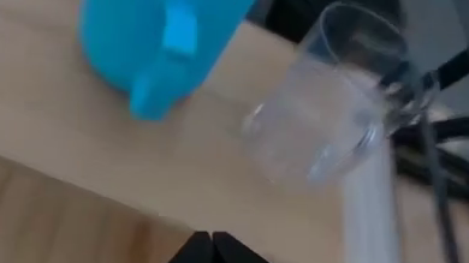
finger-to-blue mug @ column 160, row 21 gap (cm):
11
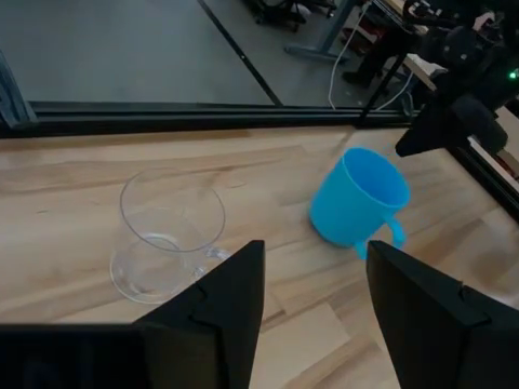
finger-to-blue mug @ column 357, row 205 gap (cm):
26
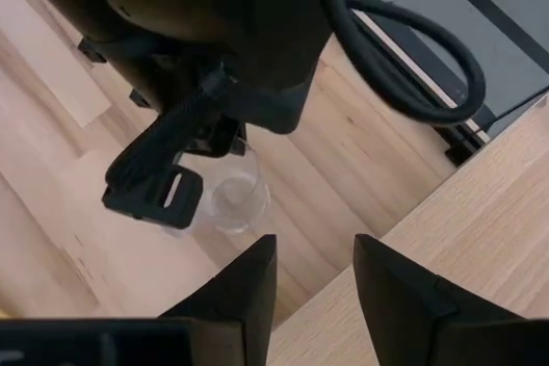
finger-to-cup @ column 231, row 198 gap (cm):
26
